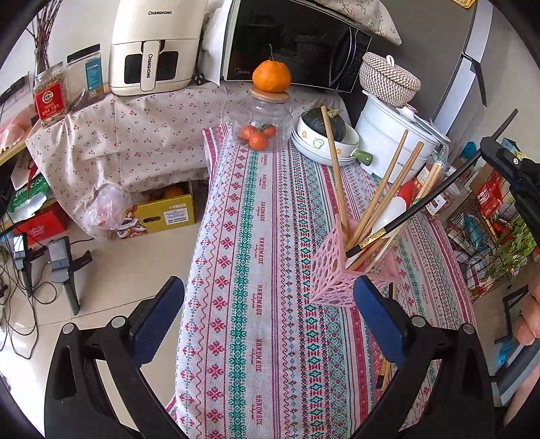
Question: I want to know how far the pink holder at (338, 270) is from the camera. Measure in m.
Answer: around 0.190 metres

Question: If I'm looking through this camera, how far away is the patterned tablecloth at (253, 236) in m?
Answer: around 0.301 metres

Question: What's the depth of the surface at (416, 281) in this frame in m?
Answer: around 0.309 metres

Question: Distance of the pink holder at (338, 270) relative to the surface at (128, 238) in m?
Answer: around 0.648 metres

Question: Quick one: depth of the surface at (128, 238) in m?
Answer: around 0.566 metres

